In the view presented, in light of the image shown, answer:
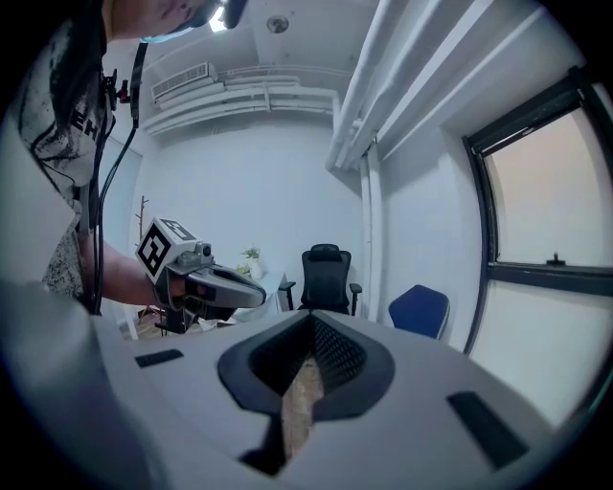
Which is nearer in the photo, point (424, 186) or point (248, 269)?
point (424, 186)

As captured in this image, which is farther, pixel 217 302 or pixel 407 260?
pixel 407 260

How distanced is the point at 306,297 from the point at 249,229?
0.997 m

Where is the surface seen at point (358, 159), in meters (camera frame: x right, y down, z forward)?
(0.526, -0.884, 1.369)

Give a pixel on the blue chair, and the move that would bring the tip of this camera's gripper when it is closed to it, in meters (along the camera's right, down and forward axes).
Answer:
(420,309), offset (0.617, 0.318, 0.533)

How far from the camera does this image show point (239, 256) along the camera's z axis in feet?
5.258

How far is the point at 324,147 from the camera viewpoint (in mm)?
1663

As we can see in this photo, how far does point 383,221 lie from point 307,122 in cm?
163.6

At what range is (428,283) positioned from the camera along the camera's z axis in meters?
0.806

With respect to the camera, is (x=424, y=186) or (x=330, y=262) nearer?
(x=424, y=186)

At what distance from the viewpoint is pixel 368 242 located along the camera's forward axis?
1290 millimetres

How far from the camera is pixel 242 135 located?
1.580 m

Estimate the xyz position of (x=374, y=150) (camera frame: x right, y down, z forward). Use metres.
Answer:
(0.610, -0.863, 1.160)

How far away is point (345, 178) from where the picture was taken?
1687 millimetres

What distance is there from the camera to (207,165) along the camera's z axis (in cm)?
155.5

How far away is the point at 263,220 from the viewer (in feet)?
5.314

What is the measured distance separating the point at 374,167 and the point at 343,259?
0.952 m

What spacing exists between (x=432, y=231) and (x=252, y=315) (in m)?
1.395
